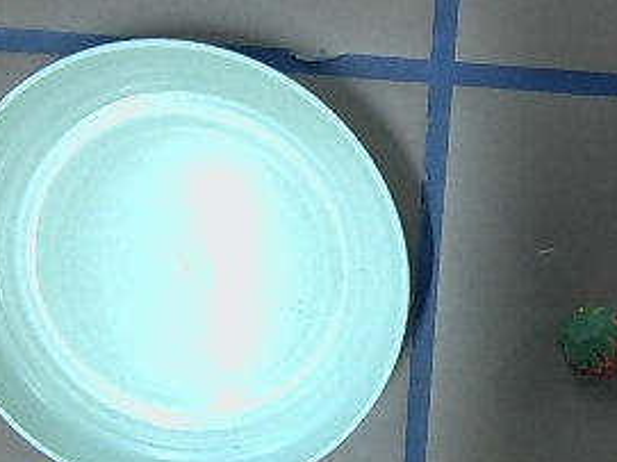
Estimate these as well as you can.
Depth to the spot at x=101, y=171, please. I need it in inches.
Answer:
18.4 in
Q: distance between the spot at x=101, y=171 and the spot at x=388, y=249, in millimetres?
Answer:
126 mm
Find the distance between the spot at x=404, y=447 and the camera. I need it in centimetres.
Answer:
48.1 cm
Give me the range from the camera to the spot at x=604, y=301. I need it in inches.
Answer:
17.7 in
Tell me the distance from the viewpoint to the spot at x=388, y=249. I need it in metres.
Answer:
0.442 m
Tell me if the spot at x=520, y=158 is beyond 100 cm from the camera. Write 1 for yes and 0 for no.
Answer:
0
